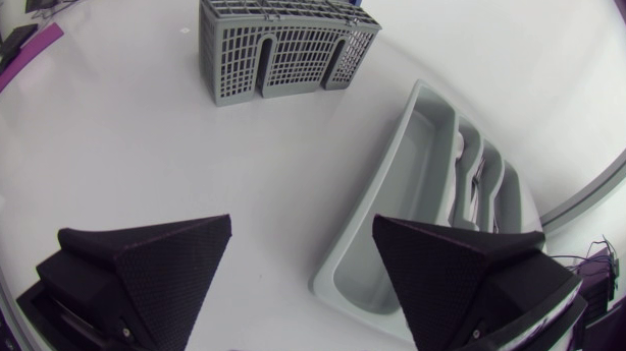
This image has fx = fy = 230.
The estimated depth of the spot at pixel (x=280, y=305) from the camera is 7.0 inches.
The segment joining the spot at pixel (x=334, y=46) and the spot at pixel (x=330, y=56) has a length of 0.7 inches.
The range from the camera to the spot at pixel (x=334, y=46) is 10.0 inches.
